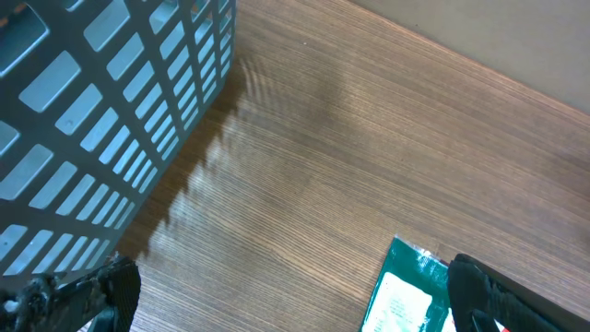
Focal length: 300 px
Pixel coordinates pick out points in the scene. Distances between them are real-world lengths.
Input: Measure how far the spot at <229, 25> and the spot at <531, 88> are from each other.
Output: Around 44.1 centimeters.
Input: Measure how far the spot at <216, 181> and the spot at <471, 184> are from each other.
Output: Around 31.0 centimeters.
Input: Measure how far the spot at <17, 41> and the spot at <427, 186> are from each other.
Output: Around 53.0 centimeters.
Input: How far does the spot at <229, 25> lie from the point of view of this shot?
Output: Estimated at 27.4 centimeters.
